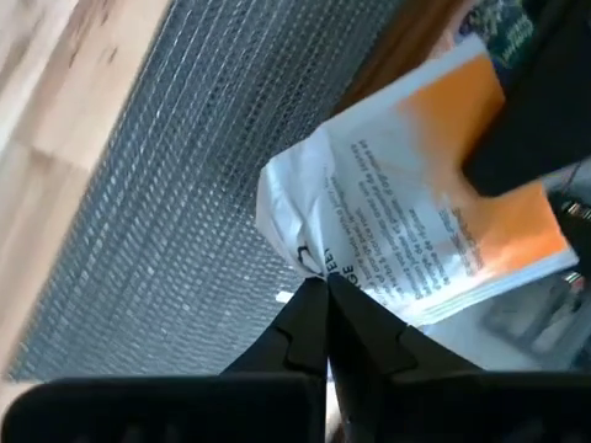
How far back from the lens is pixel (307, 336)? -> I'd say 70 millimetres.
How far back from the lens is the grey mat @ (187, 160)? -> I'd say 230 millimetres.
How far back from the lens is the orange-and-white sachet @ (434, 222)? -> I'd say 104 millimetres.
